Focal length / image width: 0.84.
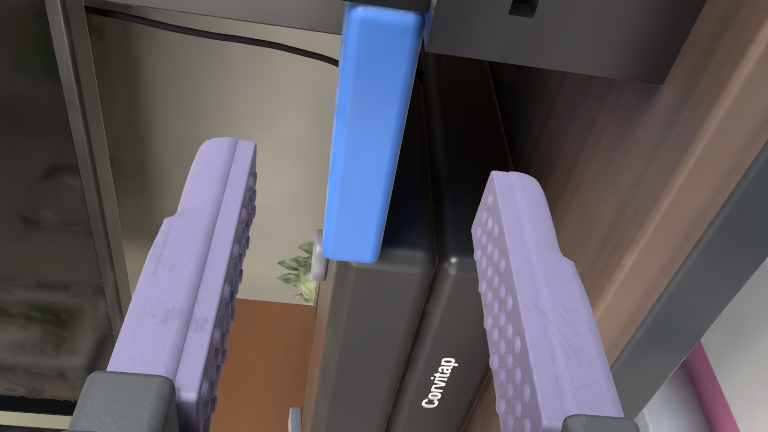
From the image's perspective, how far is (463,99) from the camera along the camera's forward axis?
251 millimetres

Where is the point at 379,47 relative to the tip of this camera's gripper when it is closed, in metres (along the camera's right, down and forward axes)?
(0.002, -0.029, 0.003)

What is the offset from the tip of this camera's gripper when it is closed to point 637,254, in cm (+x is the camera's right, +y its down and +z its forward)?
(5.7, 1.4, 0.9)

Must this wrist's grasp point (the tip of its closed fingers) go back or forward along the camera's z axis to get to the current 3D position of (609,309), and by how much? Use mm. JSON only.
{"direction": "forward", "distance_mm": 22}

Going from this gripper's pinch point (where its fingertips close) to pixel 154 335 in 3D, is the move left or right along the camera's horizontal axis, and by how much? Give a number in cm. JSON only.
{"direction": "left", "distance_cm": 2.8}

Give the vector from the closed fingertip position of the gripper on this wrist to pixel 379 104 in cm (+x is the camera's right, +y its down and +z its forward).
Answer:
(0.2, -1.9, 1.2)

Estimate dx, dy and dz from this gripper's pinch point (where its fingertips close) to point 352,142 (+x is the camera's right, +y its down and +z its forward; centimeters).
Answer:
(-0.5, -1.1, 2.0)

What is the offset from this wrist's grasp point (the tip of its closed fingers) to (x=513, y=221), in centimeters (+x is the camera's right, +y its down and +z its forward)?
(2.6, 0.7, -1.4)

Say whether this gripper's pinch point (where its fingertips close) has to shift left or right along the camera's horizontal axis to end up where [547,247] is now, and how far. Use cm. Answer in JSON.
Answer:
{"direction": "right", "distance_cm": 3.1}

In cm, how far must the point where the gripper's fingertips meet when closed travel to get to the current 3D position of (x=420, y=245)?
6.2

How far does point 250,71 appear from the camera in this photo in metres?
0.708

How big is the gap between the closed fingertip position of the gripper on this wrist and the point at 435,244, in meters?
0.068

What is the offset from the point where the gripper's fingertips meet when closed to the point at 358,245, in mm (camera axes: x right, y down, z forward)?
(-4, 14, 43)

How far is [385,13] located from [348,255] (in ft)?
0.229

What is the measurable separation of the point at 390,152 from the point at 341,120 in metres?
0.014

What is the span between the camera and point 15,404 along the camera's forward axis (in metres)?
0.740

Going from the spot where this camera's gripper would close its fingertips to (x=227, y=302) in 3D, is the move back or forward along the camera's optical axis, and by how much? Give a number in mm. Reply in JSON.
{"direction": "back", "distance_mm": 30}

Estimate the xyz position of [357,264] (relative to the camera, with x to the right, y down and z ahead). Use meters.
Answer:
(-0.008, 0.014, 0.186)

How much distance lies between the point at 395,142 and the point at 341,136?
0.041 ft

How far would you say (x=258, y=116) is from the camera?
0.748 metres
